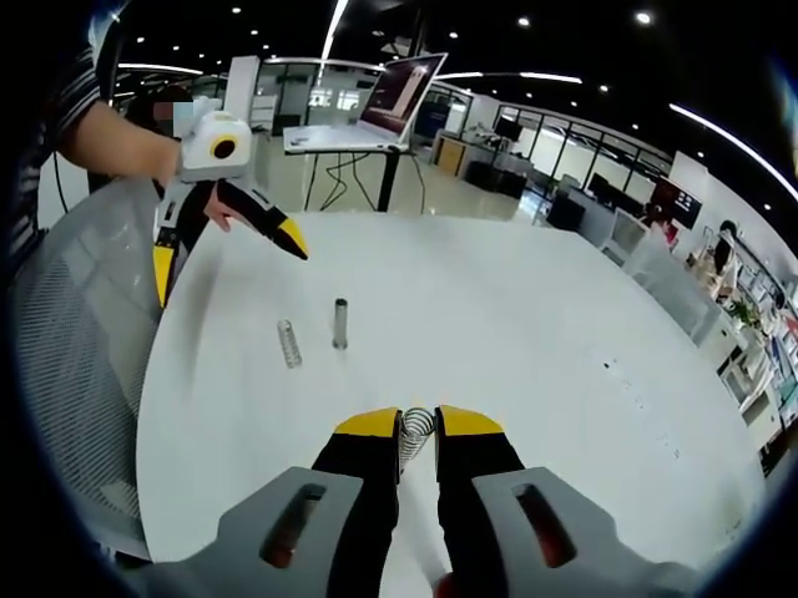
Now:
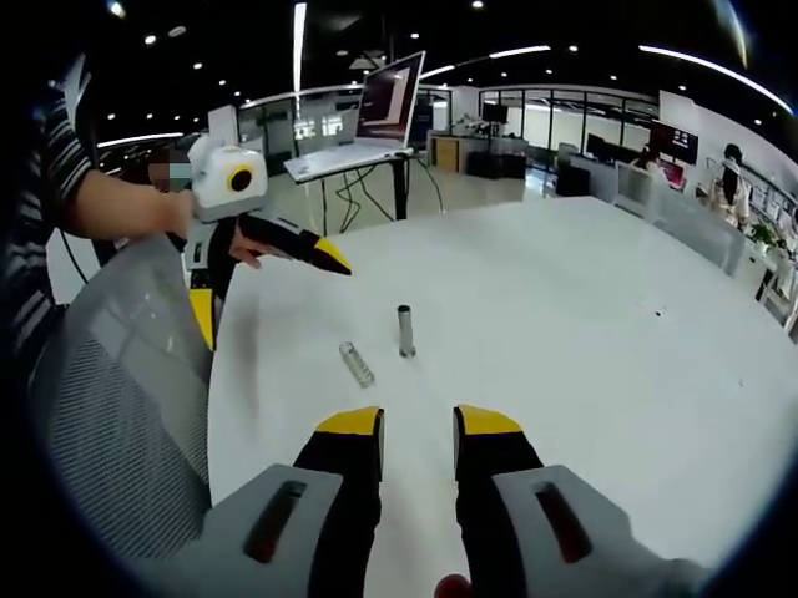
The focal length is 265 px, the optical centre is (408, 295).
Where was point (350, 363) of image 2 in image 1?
[284, 341]
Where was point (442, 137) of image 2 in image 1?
[450, 139]
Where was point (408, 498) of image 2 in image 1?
hidden
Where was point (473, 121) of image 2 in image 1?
[485, 131]
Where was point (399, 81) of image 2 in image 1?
[414, 77]
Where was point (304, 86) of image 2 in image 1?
[332, 56]
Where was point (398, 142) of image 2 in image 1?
[395, 136]
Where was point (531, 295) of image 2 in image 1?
[479, 317]
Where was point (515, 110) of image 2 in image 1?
[529, 131]
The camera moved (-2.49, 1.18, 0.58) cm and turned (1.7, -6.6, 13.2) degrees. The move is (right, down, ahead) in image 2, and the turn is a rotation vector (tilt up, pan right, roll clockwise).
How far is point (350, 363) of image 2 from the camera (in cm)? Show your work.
In image 1: (284, 341)
Lens distortion: too large to triangulate
Estimated depth ≈ 24.9 cm
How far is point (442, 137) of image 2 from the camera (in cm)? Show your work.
In image 1: (450, 139)
Lens distortion: too large to triangulate
Estimated depth ≈ 435.6 cm
